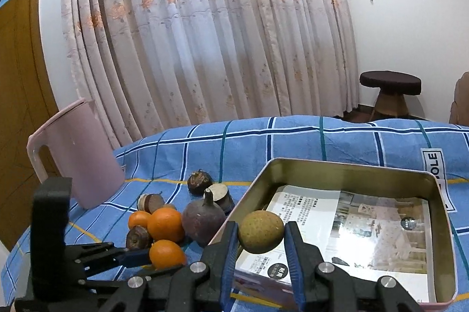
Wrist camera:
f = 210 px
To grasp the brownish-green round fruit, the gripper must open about 2.6 cm.
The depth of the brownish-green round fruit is 11.1 cm.
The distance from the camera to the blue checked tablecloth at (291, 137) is 29.0 cm.
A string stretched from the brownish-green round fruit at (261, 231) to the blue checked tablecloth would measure 20.3 cm.
